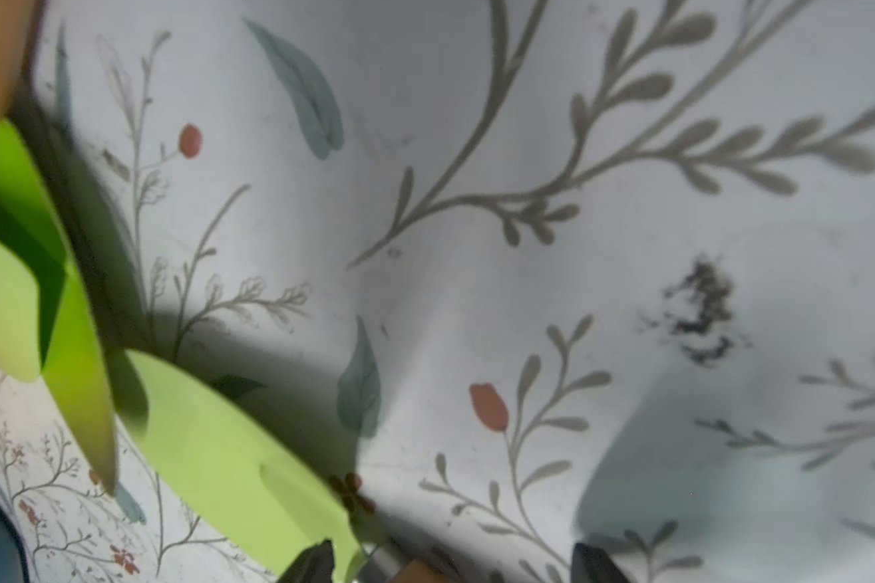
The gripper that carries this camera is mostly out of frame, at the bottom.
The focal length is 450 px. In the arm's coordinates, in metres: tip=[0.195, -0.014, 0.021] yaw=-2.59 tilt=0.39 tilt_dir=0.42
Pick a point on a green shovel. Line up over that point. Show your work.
Green shovel: pixel (238, 451)
Going straight down, the gripper lands at: (483, 517)
Gap right in the picture: about -0.066 m
Gap up in the picture: about 0.005 m
Picture right, in the arm's axes = (cos(yaw), sin(yaw)) = (cos(-2.59), sin(-2.59)) = (-0.852, -0.524)
Picture up, in the arm's axes = (-sin(yaw), cos(yaw)) = (0.524, -0.852)
Move = gap right * picture right + gap up * picture up = -0.066 * (-0.852, -0.524) + 0.005 * (0.524, -0.852) = (0.059, 0.030) m
Target = tip + move = (0.195, -0.014) + (0.059, 0.030) = (0.254, 0.016) m
Distance to move = sqrt(0.059^2 + 0.030^2) = 0.066 m
Lined up before moving (within 0.02 m)? 0.066 >= 0.02, so no
